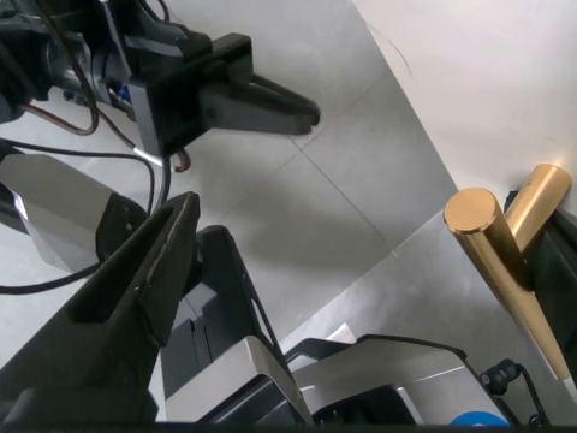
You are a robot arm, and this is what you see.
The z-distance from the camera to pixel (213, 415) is 36.0 centimetres.
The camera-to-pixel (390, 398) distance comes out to 52.8 centimetres.
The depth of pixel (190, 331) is 46.1 centimetres.
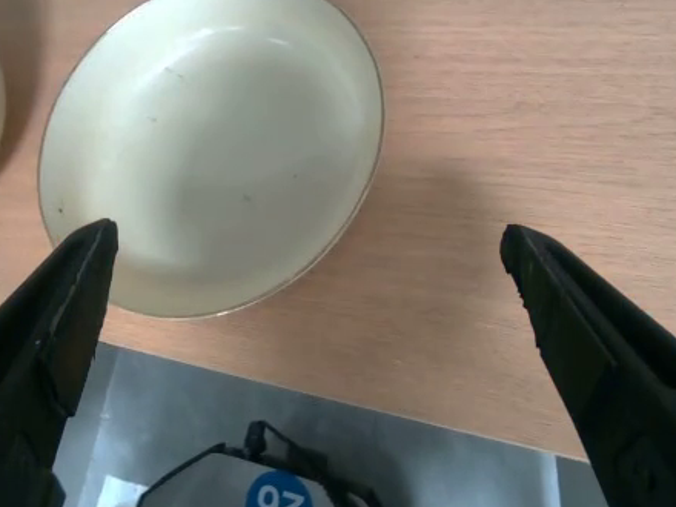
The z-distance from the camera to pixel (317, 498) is 76.5 centimetres.
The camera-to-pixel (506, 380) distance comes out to 17.9 centimetres.
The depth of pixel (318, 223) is 19.8 centimetres.
